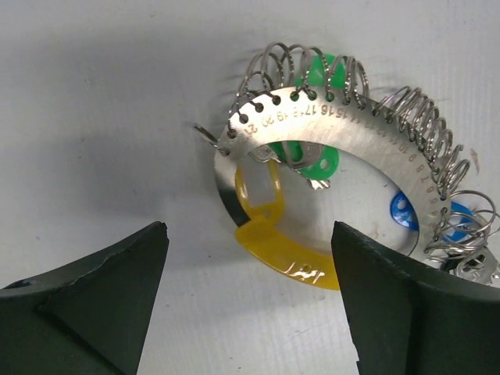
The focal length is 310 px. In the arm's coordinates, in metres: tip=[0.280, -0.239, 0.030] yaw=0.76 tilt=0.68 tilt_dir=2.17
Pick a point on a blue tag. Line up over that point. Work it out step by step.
Blue tag: at (401, 210)
Spot straight below the gripper: (250, 227)
Offset right in the picture ≈ 0.083 m
Offset up in the picture ≈ 0.004 m
Picture right, in the arm's axes = (cos(yaw), sin(yaw)) = (cos(0.76), sin(0.76)) = (0.725, 0.689)
Picture up, in the arm's axes = (-sin(yaw), cos(yaw)) = (-0.689, 0.725)
Move = offset right · picture right + offset up · picture up = 0.083 · (0.725, 0.689) + 0.004 · (-0.689, 0.725) = (0.057, 0.060) m
Goal = tip + move = (0.280, -0.239) + (0.057, 0.060) = (0.337, -0.179) m
Length of the move = √(0.057² + 0.060²) = 0.083 m
Already lined up (within 0.02 m)? 0.083 ≥ 0.02, so no
